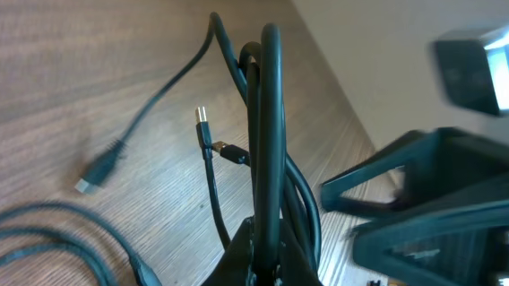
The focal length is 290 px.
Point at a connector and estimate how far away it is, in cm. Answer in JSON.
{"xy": [101, 166], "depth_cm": 26.8}
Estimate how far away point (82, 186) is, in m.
0.250
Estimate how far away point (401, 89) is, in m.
0.774
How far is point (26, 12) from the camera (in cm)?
26.9
